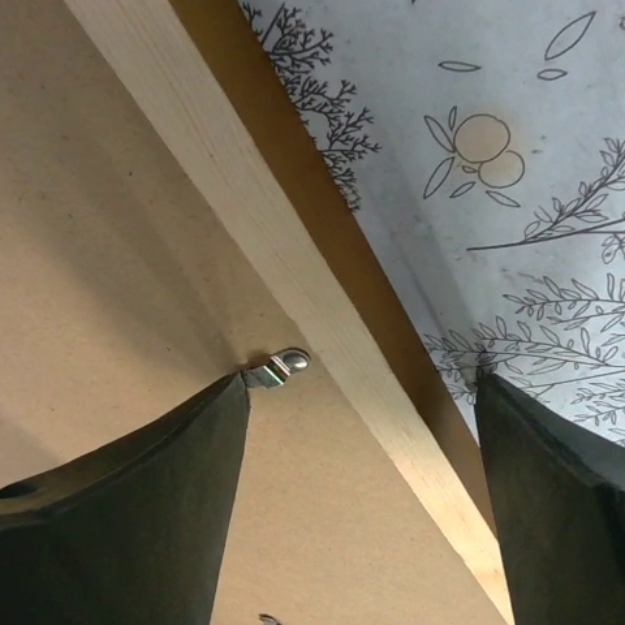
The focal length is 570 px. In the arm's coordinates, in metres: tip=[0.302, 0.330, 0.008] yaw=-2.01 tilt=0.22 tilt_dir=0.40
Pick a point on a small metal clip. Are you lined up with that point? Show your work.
Small metal clip: pixel (268, 374)
Spot straight below the gripper: (361, 388)
Error right in the image ≈ -0.024 m
Error up in the image ≈ 0.005 m
Image right, in the arm's axes = (cos(yaw), sin(yaw)) = (cos(-2.01), sin(-2.01)) = (-0.425, -0.905)
Image up, in the arm's axes = (-sin(yaw), cos(yaw)) = (0.905, -0.425)
Move = error right × image right + error up × image up = -0.024 × (-0.425, -0.905) + 0.005 × (0.905, -0.425) = (0.015, 0.020) m
New position = tip + move = (0.302, 0.330) + (0.015, 0.020) = (0.317, 0.350) m
Length of the move = √(0.015² + 0.020²) = 0.025 m
Lined up (within 0.02 m)? 0.025 ≥ 0.02, so no
